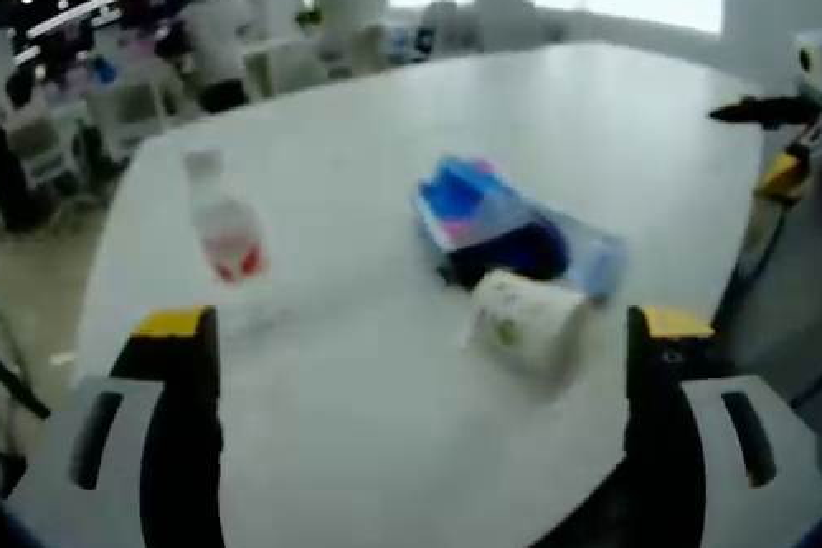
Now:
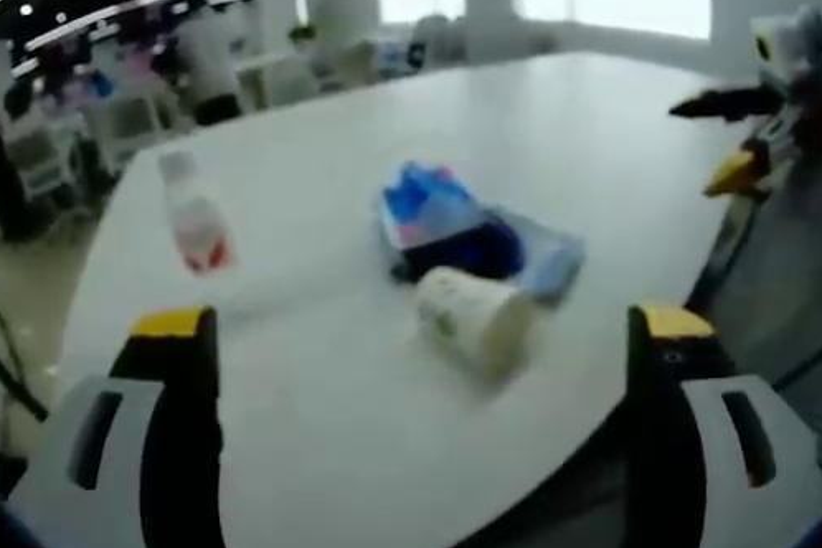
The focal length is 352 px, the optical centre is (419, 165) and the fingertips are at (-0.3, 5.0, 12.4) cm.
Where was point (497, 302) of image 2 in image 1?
[564, 310]
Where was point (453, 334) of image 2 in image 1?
[515, 342]
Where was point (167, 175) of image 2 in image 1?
[192, 174]
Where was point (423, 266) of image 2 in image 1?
[474, 268]
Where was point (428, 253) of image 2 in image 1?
[476, 253]
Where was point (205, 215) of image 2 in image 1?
[237, 217]
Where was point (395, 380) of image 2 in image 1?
[450, 388]
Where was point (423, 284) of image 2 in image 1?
[479, 289]
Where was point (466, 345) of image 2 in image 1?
[529, 354]
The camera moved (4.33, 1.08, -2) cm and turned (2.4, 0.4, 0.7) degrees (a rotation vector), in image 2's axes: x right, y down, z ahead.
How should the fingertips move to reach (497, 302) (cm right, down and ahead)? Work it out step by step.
Same point in image 1: (564, 310)
Lens distortion: too large to triangulate
Depth by eye: about 22.6 cm
Right of the camera: about 5.4 cm
Down from the camera: about 9.5 cm
From the fingertips = (right, down, depth) - fingertips = (5.4, 9.5, 22.6) - (-0.3, 5.0, 12.4) = (5.7, 4.5, 10.2) cm
Between the fingers? no
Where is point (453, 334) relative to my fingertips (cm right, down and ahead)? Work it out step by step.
Same point in image 1: (515, 342)
Lens distortion: too large to triangulate
Depth by eye: about 23.5 cm
Right of the camera: about 2.5 cm
Down from the camera: about 12.3 cm
From the fingertips = (right, down, depth) - fingertips = (2.5, 12.3, 23.5) - (-0.3, 5.0, 12.4) = (2.8, 7.3, 11.1) cm
Between the fingers? no
